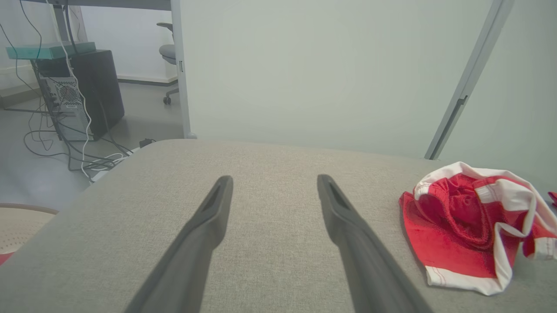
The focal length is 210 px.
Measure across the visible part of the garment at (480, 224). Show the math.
True span ≈ 15.8 cm
Edges: (452, 164), (508, 284)
Span in pixels = √((508 − 452)² + (284 − 164)²) = 132 px
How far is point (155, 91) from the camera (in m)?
2.47
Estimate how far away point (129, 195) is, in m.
0.33
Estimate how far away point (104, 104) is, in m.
1.34
